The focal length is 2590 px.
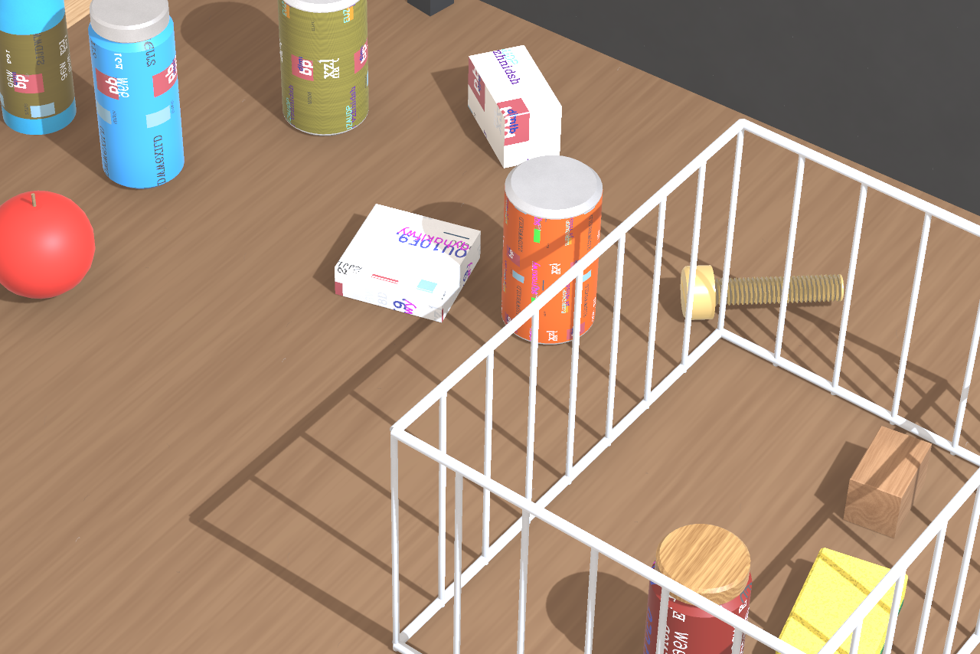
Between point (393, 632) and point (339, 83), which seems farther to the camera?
point (339, 83)

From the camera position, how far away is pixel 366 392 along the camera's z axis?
1758 millimetres

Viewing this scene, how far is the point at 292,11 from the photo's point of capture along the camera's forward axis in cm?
189.1

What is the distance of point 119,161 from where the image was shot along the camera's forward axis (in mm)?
1893

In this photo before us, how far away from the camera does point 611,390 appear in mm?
1689

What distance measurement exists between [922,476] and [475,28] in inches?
23.24

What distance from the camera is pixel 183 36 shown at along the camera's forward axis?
205.6 centimetres

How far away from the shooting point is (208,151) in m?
1.949

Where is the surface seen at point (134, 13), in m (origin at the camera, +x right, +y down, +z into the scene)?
(-0.251, -0.221, 1.824)

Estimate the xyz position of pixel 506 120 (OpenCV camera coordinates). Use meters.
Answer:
(0.012, -0.152, 1.909)

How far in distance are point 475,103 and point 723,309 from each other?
0.298 m

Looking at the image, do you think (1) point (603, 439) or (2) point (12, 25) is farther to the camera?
(2) point (12, 25)

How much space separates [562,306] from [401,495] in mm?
183

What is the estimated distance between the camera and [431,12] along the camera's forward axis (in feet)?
6.826

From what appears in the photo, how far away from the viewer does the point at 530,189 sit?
5.675 feet

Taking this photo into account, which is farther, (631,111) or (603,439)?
(631,111)

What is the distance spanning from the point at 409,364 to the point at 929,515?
1.207ft
